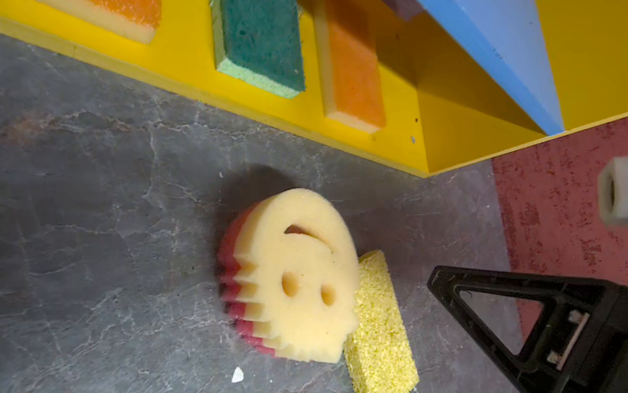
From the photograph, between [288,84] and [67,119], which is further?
[288,84]

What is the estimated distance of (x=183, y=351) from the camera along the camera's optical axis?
0.592 ft

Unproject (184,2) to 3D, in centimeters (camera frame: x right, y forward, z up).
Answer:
(-8.4, 22.3, 11.6)

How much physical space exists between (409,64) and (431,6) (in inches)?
12.11

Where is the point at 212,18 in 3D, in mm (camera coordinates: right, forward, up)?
(-69, 234, 111)

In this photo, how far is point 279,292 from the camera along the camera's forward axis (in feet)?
0.639

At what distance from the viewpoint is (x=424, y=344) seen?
377 mm

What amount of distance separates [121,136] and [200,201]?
0.057 m

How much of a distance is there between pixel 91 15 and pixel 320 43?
0.636ft

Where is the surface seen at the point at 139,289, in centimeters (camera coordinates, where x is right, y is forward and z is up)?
(-9.4, 17.1, -4.6)

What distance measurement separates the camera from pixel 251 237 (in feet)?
0.628

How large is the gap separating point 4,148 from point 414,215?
1.256 ft

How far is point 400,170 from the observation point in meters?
0.419

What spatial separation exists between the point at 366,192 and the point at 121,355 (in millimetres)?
261

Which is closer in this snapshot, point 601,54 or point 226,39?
point 226,39

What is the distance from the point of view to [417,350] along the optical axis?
36.4cm

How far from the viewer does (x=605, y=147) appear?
0.650 metres

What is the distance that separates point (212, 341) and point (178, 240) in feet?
0.198

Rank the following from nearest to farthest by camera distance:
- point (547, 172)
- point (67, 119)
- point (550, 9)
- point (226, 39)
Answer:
1. point (67, 119)
2. point (226, 39)
3. point (550, 9)
4. point (547, 172)

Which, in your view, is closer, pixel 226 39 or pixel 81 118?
pixel 81 118

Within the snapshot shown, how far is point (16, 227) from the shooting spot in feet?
0.454

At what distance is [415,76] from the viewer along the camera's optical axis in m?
0.470

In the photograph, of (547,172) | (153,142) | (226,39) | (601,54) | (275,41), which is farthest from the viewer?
(547,172)
